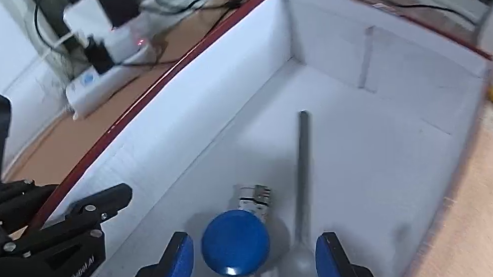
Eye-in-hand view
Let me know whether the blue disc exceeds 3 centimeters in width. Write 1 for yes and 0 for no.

1

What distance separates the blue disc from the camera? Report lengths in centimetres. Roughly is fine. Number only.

21

